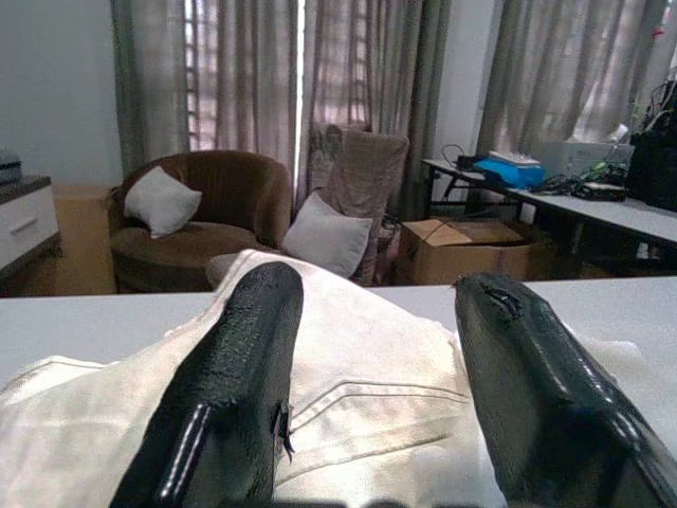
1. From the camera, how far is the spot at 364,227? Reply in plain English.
The distance between the lens and the spot at 364,227 is 48.3 in.
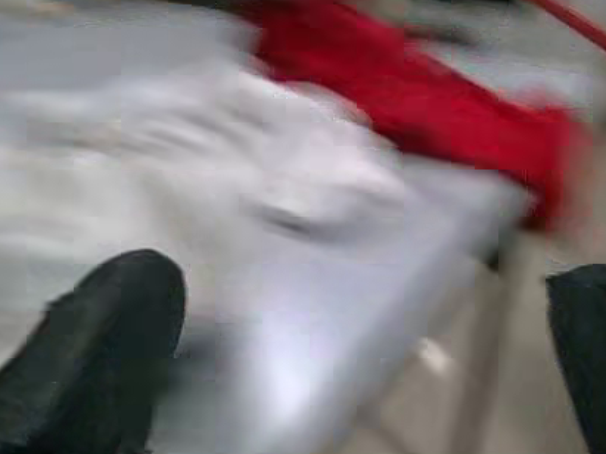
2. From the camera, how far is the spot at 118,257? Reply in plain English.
The distance between the lens and the spot at 118,257 is 3.6 in.
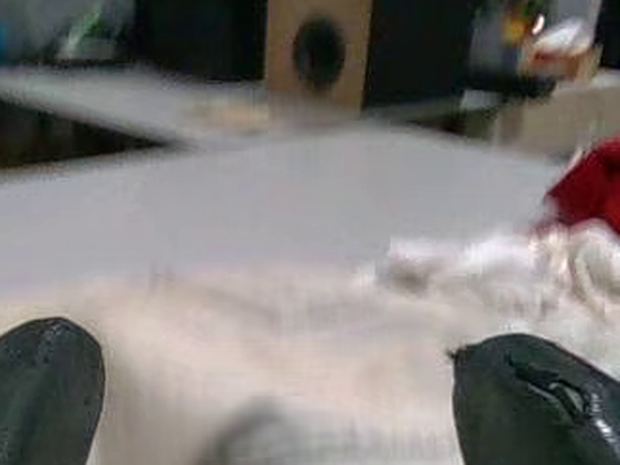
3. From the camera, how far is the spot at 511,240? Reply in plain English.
The distance between the lens and the spot at 511,240 is 21.0 in.
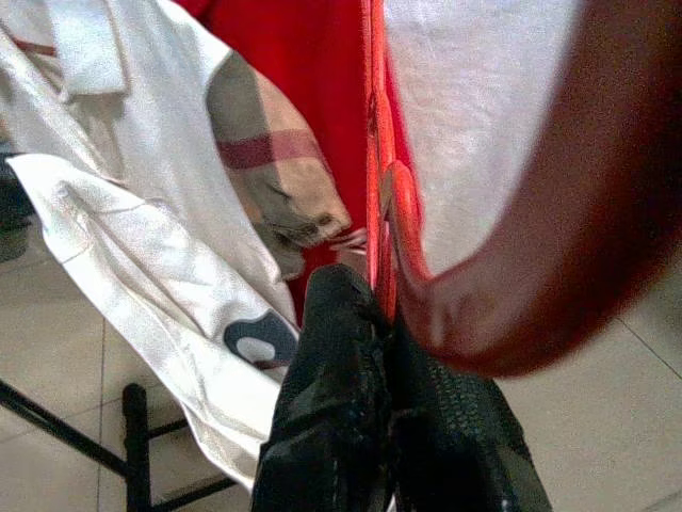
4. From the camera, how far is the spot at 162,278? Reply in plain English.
The distance between the lens and the spot at 162,278 is 9.6 in.
